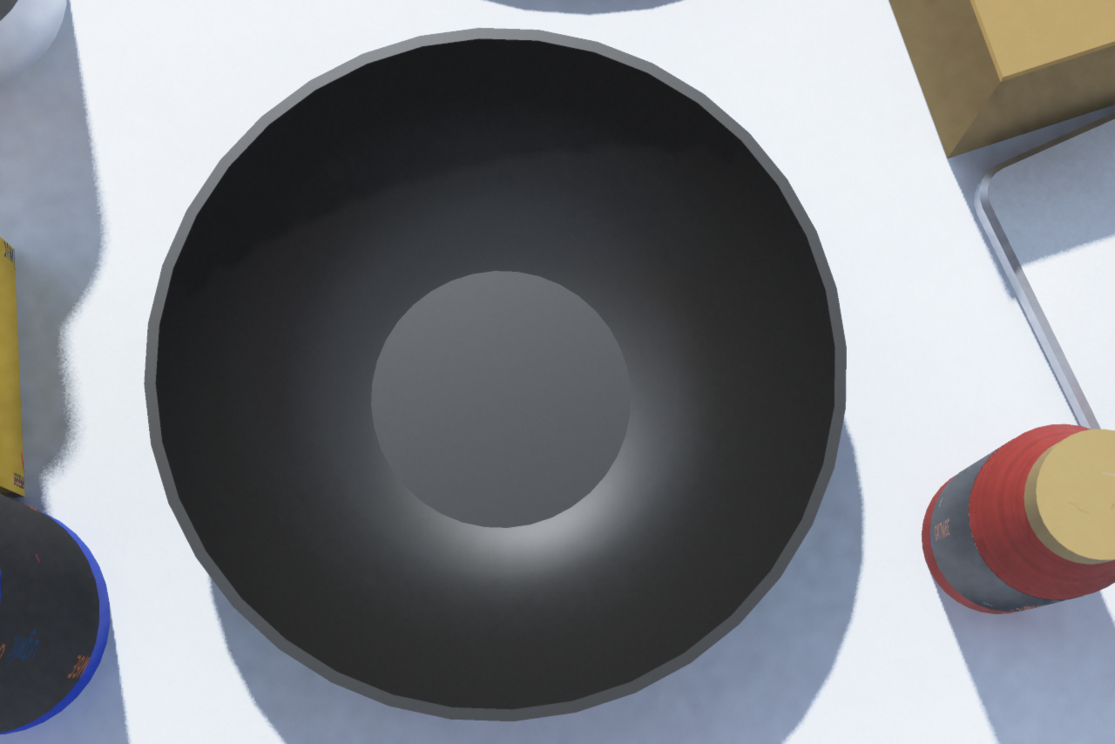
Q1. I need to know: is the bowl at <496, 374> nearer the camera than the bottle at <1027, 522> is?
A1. No

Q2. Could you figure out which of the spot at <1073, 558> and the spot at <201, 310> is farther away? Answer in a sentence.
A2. The spot at <201, 310> is the more distant one.

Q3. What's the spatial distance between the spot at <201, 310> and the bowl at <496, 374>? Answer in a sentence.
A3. My estimate is 8.7 centimeters.

